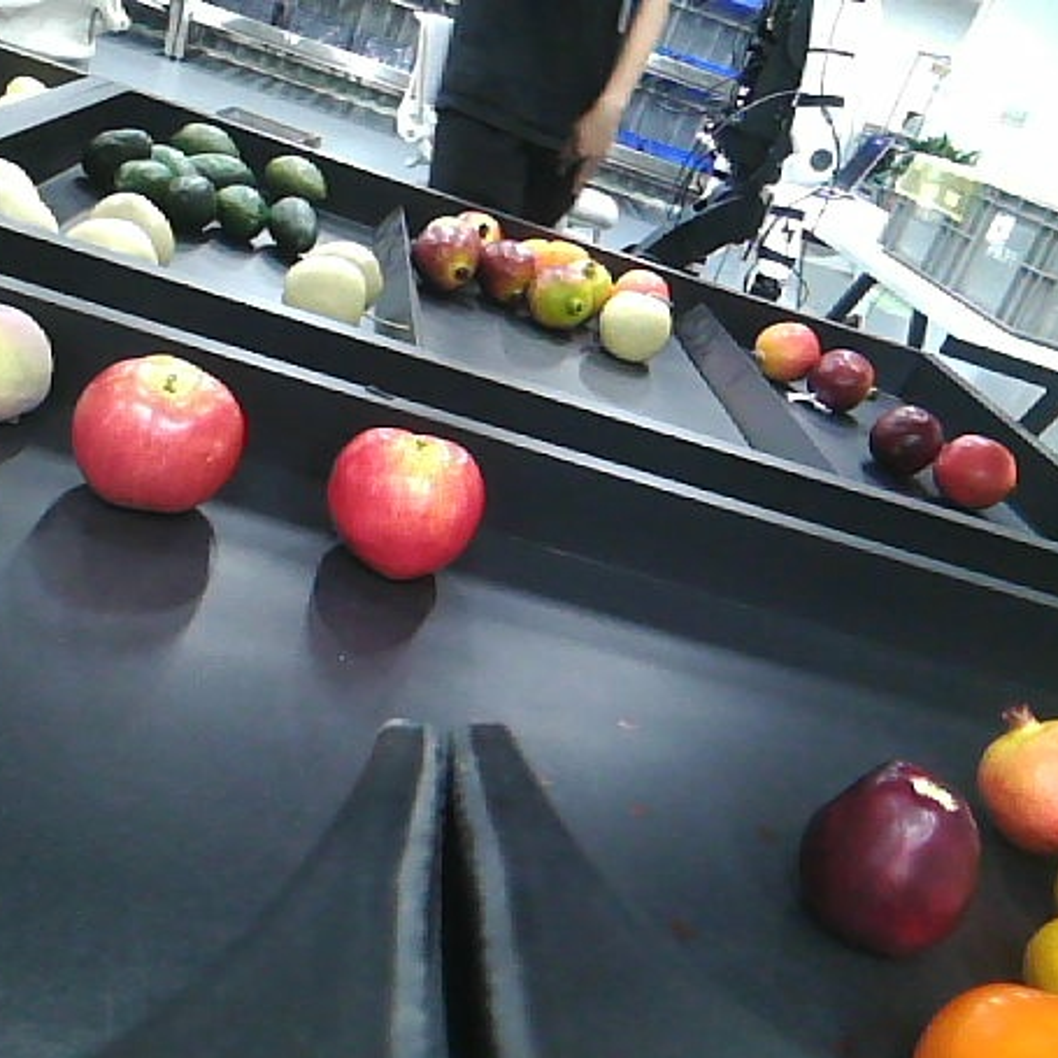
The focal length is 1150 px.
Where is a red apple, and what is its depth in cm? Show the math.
Location: (156, 424)
Edge pixels: (73, 432), (245, 432)
Apparent size = 245 - 73 = 172 px
Actual size ≈ 9.9 cm
Depth = focal length · actual size / apparent size = 1150 · 9.9 / 172 = 66.2 cm
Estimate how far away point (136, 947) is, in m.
0.424
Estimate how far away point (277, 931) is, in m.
0.078
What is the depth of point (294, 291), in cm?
103.6
